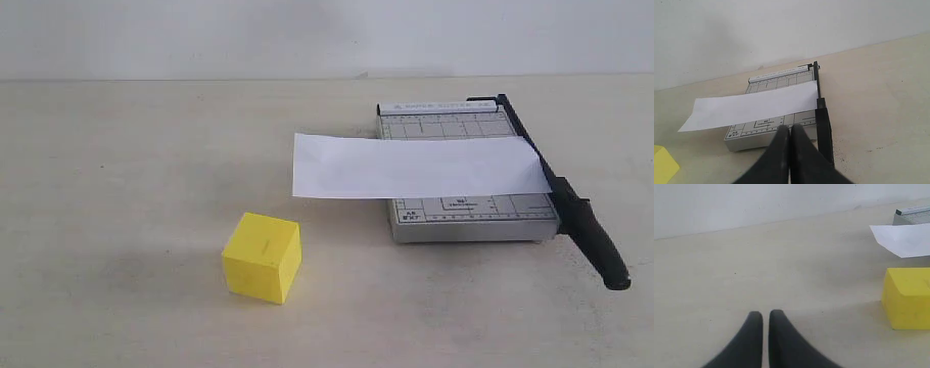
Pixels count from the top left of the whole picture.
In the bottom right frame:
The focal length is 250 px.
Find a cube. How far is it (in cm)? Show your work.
Location: (908, 297)
Edge pixels: (905, 268), (905, 329)
Span in pixels = 329 − 268 = 61 px
True span ≈ 8.3 cm
Depth = focal length × true span ÷ span in pixels = 250 × 8.3 ÷ 61 = 34.0 cm
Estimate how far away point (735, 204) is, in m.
0.664
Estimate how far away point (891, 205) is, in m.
0.711
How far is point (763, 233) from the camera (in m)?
0.641
